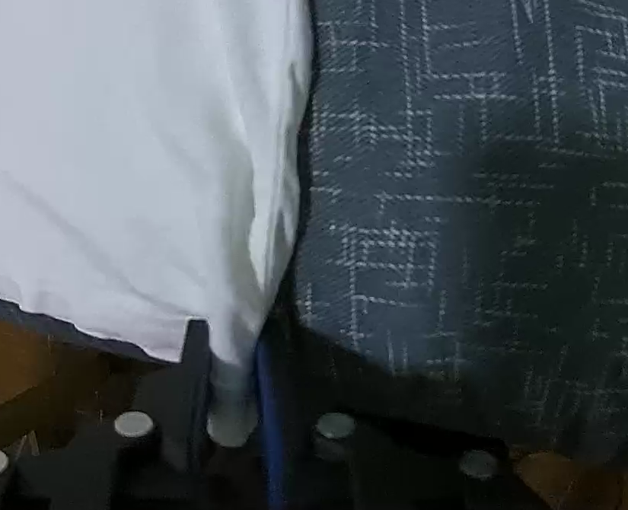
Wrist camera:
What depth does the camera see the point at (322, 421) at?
approx. 0.091 meters
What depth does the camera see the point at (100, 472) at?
approx. 0.068 meters
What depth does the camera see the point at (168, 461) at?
approx. 0.079 meters
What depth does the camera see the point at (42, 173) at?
approx. 0.147 meters
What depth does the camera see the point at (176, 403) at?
approx. 0.092 meters
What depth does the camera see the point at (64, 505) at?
approx. 0.059 meters
